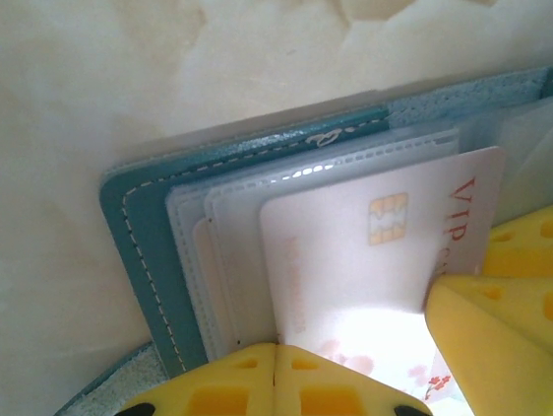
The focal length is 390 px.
### what is distance of the pale pinkish-white credit card at pixel <356, 248> to the camera
I need it in millimeters.
84 mm

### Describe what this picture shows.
Yellow gripper fingers are at a pale card with a chip and red lettering, which lies over the clear sleeves of an open teal card holder on a cream marbled surface.

### Please report the distance between the lens and the spot at pixel <485, 43>. I need it in millimeters.
86 mm

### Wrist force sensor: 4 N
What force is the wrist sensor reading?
The wrist force sensor reads 4 N.

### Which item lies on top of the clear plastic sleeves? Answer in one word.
Card

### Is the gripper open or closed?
Partly open

